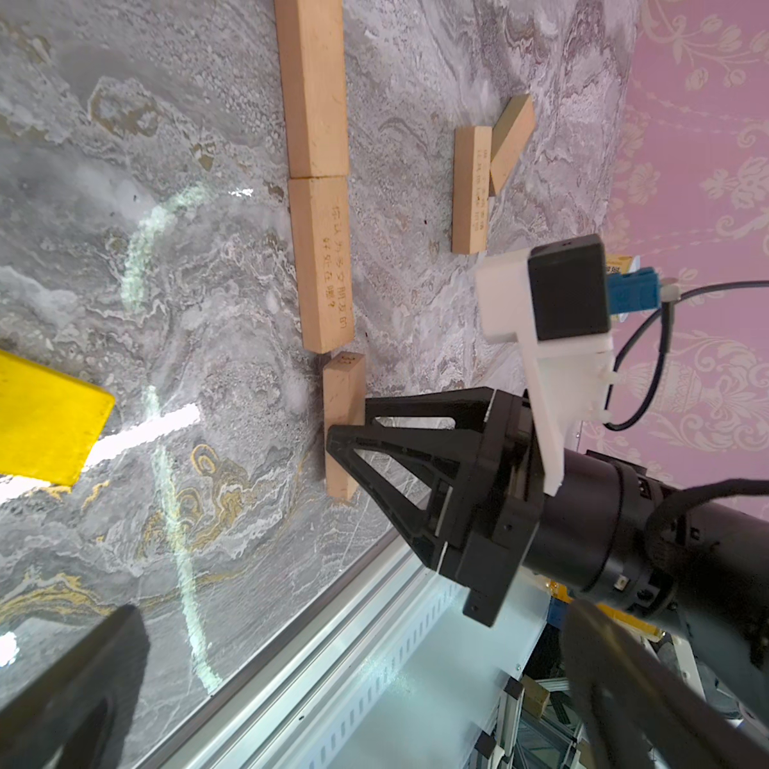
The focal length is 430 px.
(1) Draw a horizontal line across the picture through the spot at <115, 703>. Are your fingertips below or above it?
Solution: The fingertips appear above the spot at <115, 703> in the picture.
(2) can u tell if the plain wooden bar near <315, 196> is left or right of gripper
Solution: My answer: left.
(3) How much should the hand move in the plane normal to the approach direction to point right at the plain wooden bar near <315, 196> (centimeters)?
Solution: To line the gripper up with the plain wooden bar near <315, 196> in its own frame, it should move 1.7 centimeters to the left and 6.9 centimeters up.
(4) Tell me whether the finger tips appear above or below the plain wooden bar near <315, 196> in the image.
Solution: In the image, the finger tips are below the plain wooden bar near <315, 196>.
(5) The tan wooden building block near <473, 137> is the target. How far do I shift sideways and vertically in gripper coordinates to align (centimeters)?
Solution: Move 7.5 centimeters to the right and 9.2 centimeters up.
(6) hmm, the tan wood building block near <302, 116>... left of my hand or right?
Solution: Left, judging by the image.
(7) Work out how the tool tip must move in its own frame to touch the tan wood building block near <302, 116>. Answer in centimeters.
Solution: In the gripper frame, the offset from the fingertips to the tan wood building block near <302, 116> is 2.1 centimeters to the left, 9.8 centimeters up and 14.0 centimeters forward.
